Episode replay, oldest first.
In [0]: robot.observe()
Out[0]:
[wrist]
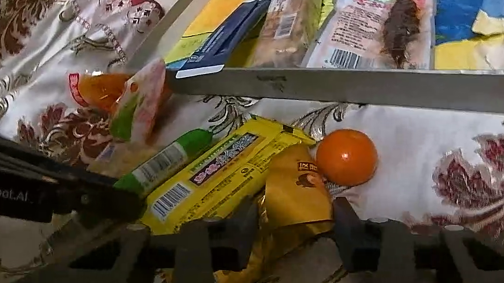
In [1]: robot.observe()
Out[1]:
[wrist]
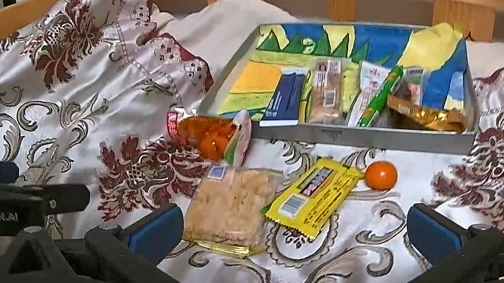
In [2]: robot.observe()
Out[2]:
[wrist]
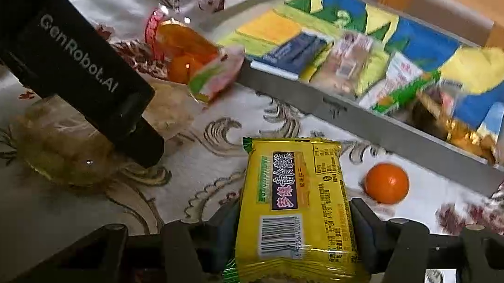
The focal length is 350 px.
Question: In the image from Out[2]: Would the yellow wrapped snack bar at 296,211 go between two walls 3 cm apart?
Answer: no

